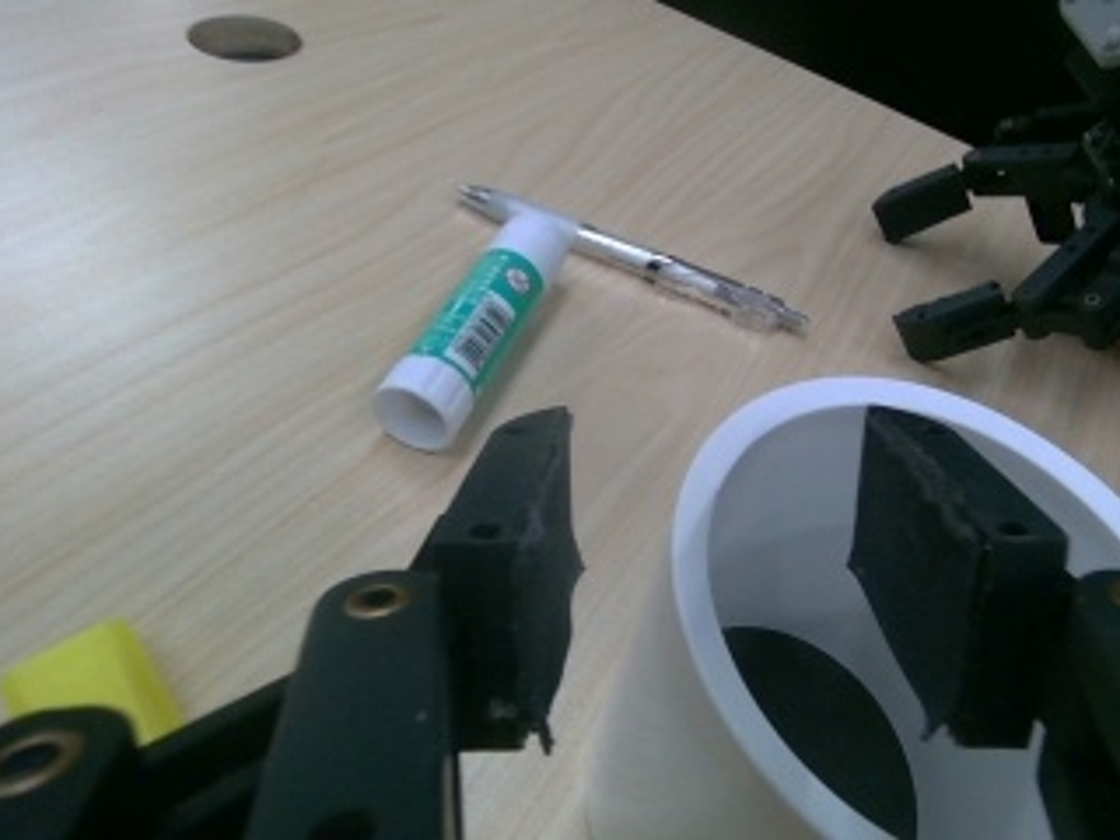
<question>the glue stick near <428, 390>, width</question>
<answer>Approx. 23 mm.</answer>
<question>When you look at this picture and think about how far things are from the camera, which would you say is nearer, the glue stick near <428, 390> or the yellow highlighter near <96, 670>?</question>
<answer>The yellow highlighter.</answer>
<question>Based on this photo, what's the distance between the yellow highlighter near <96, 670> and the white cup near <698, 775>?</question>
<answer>Approx. 131 mm.</answer>
